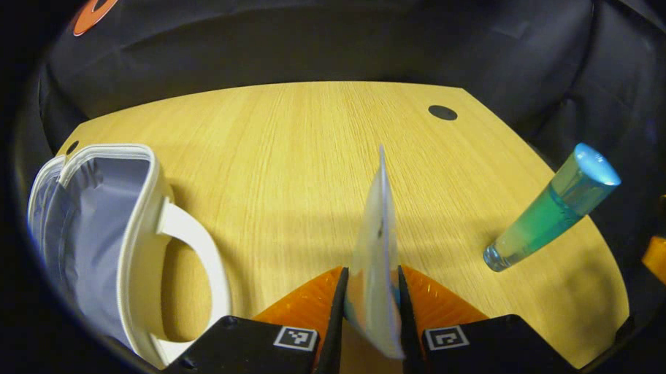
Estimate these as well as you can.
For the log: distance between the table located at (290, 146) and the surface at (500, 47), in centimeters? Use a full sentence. Measured in 3D, the distance from the table located at (290, 146) to the surface at (500, 47) is 49.8 centimeters.
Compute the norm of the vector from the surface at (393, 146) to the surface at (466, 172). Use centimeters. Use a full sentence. Taking depth into account, the surface at (393, 146) and the surface at (466, 172) are 10.1 centimeters apart.
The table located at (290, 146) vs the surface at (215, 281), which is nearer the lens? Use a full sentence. Looking at the table located at (290, 146) and the surface at (215, 281), the camera sits closer to the surface at (215, 281).
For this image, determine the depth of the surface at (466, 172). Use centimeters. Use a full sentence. The depth of the surface at (466, 172) is 25.2 centimeters.
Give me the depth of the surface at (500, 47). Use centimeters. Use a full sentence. In this image, the depth of the surface at (500, 47) is roughly 31.3 centimeters.
